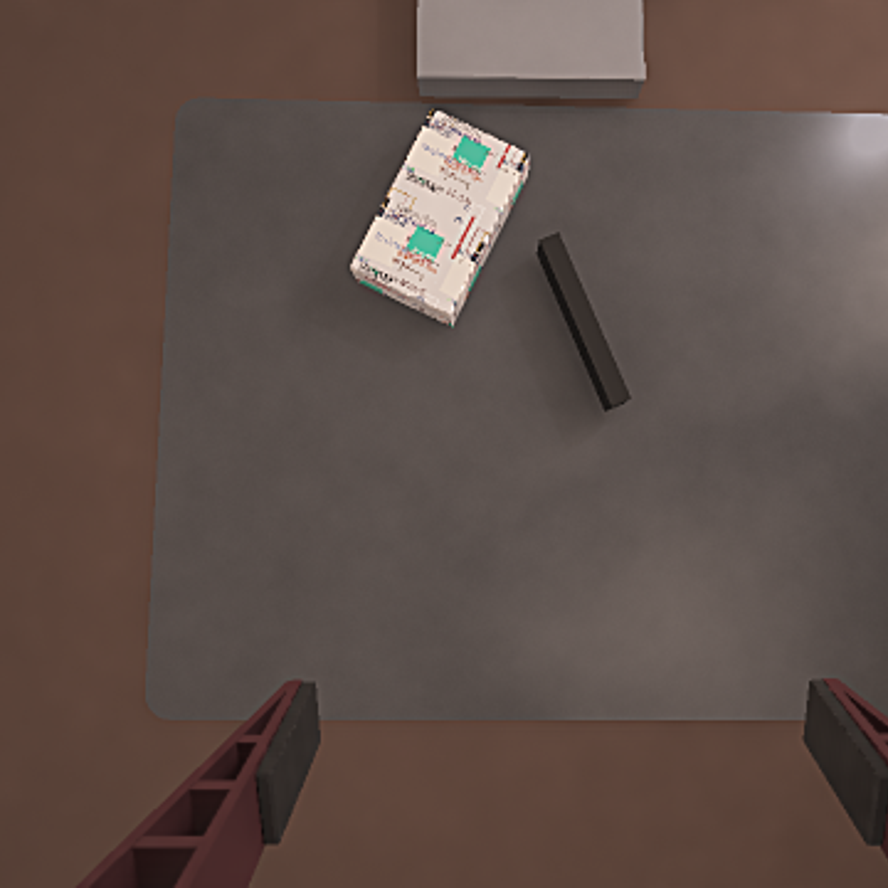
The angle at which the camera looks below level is 84°.
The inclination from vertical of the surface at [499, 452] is 90°.
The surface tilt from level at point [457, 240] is 0°.
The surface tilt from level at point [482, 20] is 0°.
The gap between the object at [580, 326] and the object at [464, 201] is 1.1 in.
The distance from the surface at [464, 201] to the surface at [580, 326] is 4.0 in.
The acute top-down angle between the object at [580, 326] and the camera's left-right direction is 68°.
